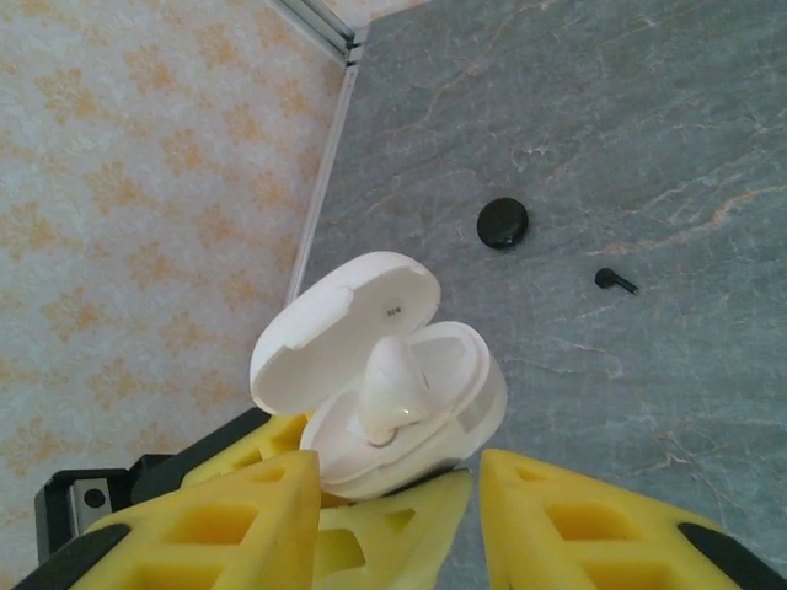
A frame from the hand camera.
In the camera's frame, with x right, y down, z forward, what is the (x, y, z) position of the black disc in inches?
(3.7, -2.3, 17.4)
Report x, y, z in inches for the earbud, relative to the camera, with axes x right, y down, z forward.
(0.0, 0.8, 3.6)
